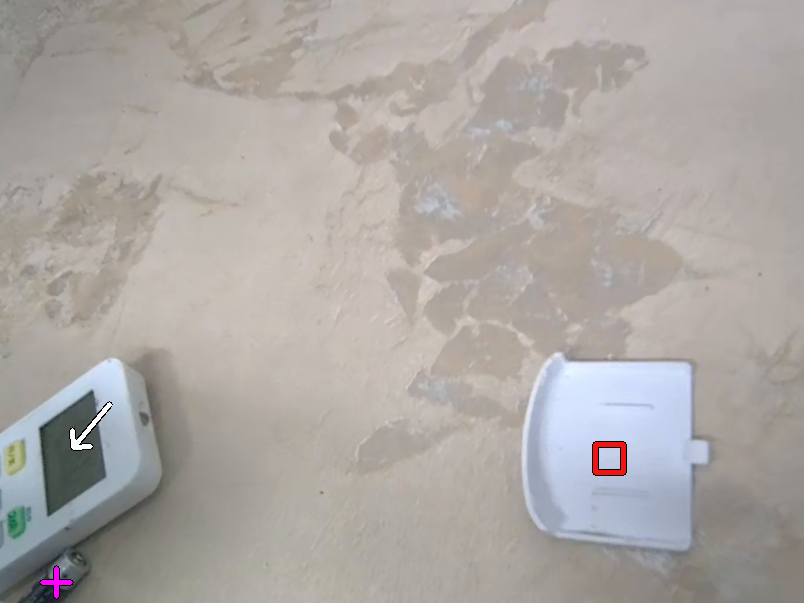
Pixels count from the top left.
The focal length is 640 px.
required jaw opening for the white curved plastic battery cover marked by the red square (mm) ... 48
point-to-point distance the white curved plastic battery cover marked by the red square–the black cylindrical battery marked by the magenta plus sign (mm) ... 190
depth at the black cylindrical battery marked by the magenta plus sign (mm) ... 222
